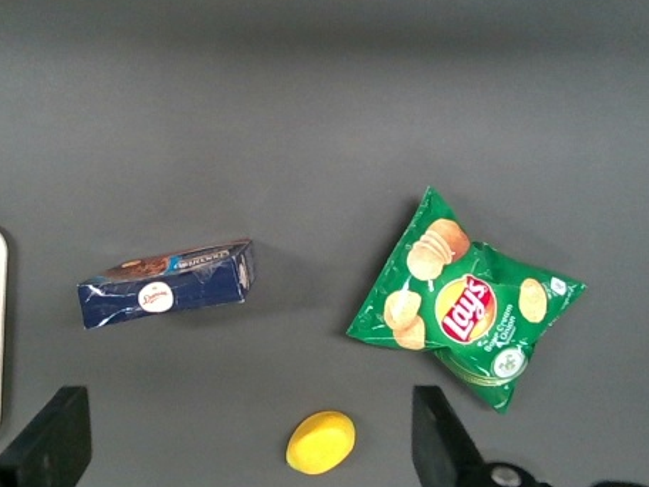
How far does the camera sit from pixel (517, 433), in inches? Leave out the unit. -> 26.4
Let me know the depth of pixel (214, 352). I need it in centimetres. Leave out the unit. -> 61.3
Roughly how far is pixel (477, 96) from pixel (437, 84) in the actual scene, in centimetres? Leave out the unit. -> 4.3
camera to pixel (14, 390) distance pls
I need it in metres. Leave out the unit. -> 0.612
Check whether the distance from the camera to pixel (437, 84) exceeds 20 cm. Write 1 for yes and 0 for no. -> 1
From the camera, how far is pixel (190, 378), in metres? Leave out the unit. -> 0.618
